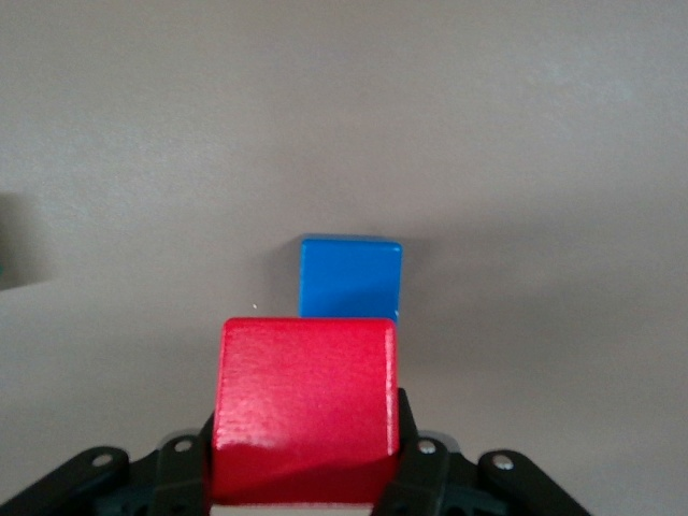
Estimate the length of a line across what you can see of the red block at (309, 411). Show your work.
True span ≈ 5.2 cm
Opposite edges: (214, 411), (397, 411)
Span in the image = 397 - 214 = 183 px
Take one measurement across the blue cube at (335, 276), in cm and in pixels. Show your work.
True span ≈ 5.1 cm
Opposite edges: (299, 275), (401, 280)
Span in the image = sqrt((401 - 299)^2 + (280 - 275)^2) = 102 px
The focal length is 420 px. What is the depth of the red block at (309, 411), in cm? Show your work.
Distance from the camera = focal length * true span / span in the image = 420 * 5.2 / 183 = 11.9 cm
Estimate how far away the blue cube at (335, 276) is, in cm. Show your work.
Distance from the camera = focal length * true span / span in the image = 420 * 5.1 / 102 = 21.0 cm
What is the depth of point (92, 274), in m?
0.24
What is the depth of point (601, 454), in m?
0.28
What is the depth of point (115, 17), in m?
0.22
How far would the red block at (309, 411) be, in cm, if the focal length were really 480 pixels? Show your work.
Distance from the camera = focal length * true span / span in the image = 480 * 5.2 / 183 = 13.6 cm
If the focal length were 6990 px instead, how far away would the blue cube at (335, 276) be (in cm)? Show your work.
Distance from the camera = focal length * true span / span in the image = 6990 * 5.1 / 102 = 349.5 cm
